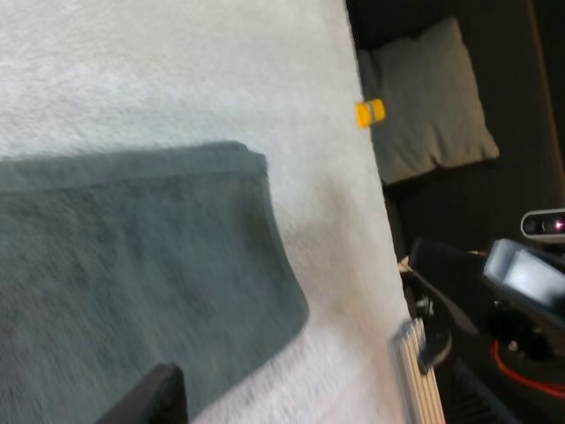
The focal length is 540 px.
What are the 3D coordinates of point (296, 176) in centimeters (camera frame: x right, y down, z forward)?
(0.2, -3.7, 43.4)

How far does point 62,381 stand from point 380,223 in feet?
1.359

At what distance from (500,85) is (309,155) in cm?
52.5

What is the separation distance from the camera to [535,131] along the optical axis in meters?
0.840

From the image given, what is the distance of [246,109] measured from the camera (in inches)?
15.03

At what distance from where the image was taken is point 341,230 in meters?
0.498

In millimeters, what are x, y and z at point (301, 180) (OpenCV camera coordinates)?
(6, -34, 441)

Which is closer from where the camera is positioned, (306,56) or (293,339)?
(293,339)

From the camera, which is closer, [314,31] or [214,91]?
[214,91]

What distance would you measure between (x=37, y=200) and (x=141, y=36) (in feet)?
0.385

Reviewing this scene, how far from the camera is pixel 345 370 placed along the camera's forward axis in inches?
18.41

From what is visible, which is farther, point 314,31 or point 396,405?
point 396,405

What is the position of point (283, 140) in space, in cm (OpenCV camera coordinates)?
(-0.8, -6.4, 42.4)

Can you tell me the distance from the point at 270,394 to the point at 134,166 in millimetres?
180

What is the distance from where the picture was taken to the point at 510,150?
2.817 ft

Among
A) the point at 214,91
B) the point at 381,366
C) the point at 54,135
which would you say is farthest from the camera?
the point at 381,366

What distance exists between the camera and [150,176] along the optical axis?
0.949 ft

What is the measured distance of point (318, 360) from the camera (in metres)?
0.427

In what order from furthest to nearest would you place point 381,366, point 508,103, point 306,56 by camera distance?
point 508,103, point 381,366, point 306,56

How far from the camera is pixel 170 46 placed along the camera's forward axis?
1.044 ft

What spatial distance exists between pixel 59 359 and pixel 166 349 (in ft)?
0.209

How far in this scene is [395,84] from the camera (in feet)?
2.880

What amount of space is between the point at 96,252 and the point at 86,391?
0.204 feet
